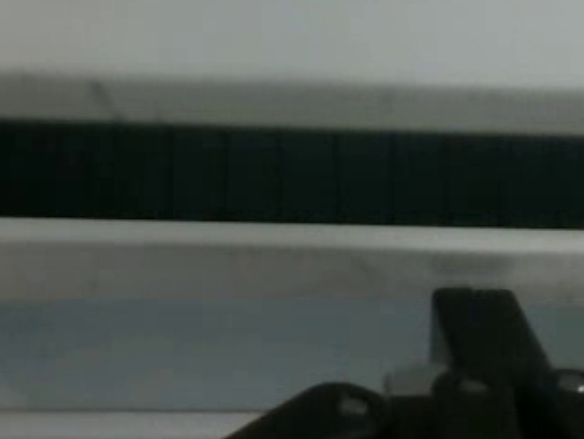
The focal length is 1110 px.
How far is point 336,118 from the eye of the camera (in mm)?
187

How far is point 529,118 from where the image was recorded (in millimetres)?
188

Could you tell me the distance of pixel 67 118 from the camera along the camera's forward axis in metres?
0.186

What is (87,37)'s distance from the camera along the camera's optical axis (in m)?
0.179

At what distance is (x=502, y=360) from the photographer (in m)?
0.147

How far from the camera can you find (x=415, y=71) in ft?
0.594

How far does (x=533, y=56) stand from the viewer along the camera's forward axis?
18.4cm

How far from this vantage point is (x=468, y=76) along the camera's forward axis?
181 millimetres

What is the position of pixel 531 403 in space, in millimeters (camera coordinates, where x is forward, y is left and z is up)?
(137, -29, -22)

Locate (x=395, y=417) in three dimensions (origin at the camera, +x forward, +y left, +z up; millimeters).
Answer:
(137, -12, -24)

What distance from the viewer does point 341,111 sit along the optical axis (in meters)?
0.185

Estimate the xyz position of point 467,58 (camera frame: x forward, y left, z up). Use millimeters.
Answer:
(183, -29, 27)
